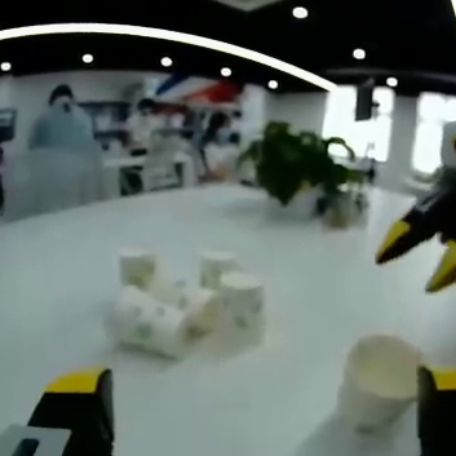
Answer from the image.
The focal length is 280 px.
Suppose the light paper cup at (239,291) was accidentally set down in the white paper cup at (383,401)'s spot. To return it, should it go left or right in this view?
Left.

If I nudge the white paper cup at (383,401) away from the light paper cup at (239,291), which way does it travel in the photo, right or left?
Right.

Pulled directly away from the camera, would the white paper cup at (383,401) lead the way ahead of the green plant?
No.

